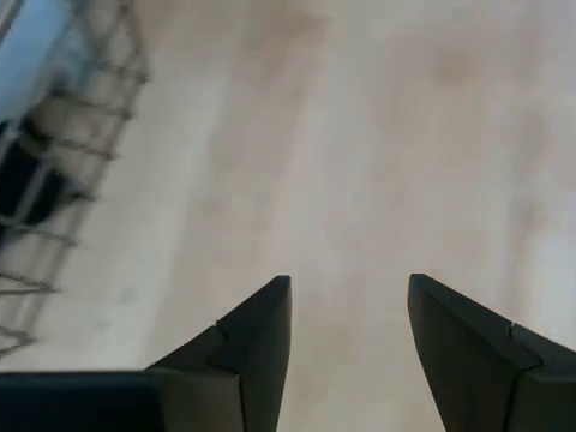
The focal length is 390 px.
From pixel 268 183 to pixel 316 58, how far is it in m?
0.086

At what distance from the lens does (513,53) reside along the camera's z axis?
24.4 centimetres

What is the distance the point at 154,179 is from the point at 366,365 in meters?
0.151

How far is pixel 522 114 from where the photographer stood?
0.235 meters

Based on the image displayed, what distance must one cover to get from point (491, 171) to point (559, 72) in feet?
0.292

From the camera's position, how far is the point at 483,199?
0.221m

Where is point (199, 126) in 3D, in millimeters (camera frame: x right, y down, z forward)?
(-50, -51, 226)

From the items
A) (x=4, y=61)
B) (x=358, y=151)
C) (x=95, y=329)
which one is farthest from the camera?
(x=358, y=151)

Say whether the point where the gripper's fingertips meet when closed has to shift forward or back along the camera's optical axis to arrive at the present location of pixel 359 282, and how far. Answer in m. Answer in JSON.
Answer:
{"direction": "forward", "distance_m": 0.099}

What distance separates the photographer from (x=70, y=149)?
0.717 feet

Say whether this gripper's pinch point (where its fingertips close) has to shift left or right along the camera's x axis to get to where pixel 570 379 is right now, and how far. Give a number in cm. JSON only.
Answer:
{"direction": "right", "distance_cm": 2.0}

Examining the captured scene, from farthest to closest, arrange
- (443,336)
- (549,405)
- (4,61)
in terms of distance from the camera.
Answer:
1. (4,61)
2. (443,336)
3. (549,405)

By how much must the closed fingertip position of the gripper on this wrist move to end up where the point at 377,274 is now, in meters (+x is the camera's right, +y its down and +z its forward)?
(0.032, 0.012, 0.101)

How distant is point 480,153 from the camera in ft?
0.747

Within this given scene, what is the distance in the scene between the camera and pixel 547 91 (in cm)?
23.9

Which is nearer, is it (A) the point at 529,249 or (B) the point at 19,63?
(B) the point at 19,63

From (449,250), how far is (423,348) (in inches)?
5.29

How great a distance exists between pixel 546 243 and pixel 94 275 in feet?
0.822

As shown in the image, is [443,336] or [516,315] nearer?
[443,336]

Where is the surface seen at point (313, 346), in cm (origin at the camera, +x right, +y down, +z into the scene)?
(1.4, 6.7, 19.9)

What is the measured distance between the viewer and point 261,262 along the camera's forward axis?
0.209m

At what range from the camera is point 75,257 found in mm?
206

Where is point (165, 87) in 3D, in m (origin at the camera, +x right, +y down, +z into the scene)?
(-0.071, -0.075, 0.231)

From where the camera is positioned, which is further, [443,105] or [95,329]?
[443,105]

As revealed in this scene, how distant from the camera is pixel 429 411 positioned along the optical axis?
0.635ft

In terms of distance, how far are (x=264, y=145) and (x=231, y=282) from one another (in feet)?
0.259

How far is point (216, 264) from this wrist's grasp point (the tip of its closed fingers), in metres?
0.113
